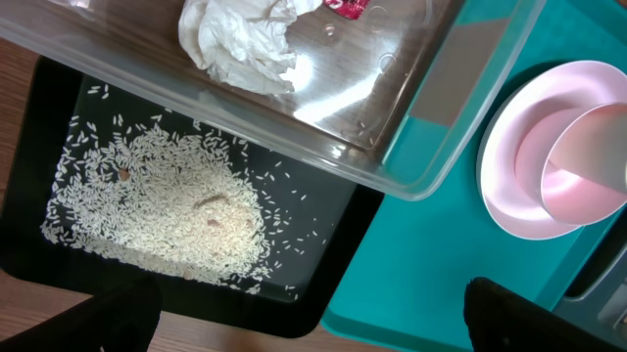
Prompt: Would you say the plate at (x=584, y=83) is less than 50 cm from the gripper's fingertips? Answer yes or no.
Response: Yes

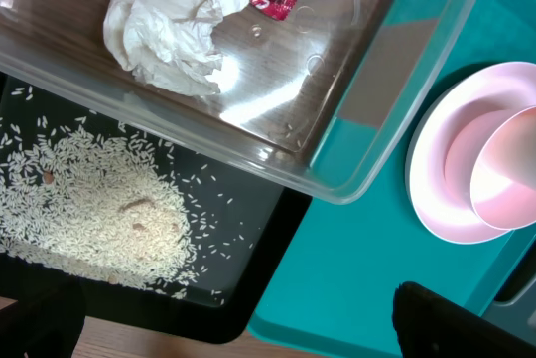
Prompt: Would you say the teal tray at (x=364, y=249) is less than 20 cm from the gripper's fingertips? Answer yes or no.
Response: No

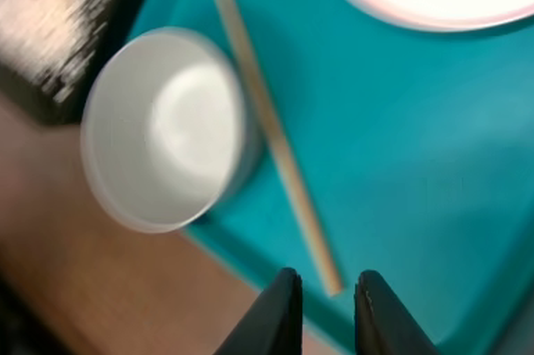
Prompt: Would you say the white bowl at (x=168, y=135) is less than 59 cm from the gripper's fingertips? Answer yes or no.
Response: Yes

